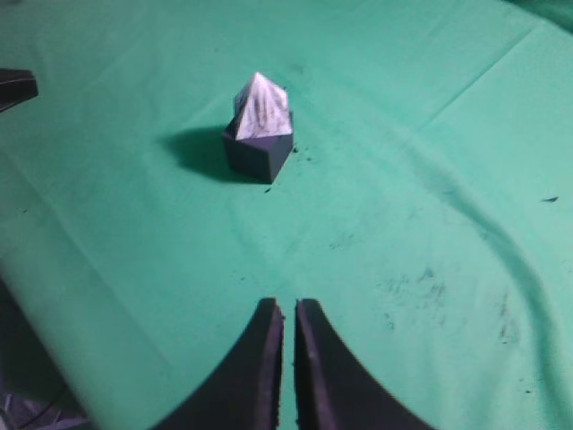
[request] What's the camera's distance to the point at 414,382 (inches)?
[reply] The depth is 15.3 in.
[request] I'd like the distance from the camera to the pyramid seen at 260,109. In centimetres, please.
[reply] Depth: 45.8 cm.
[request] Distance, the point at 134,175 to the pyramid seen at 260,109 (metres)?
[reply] Roughly 0.180 m.
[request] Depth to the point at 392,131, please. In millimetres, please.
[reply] 545 mm or so.
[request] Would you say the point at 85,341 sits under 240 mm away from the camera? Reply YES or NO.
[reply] NO
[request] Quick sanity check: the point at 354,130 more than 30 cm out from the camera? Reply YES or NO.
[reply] YES
